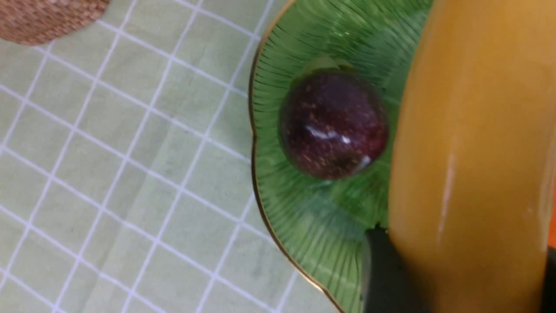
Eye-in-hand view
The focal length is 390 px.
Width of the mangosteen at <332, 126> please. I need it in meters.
About 0.059 m, judging by the image.
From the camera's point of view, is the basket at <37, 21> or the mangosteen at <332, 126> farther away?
That would be the basket.
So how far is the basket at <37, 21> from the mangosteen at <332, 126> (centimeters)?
~22.0 cm
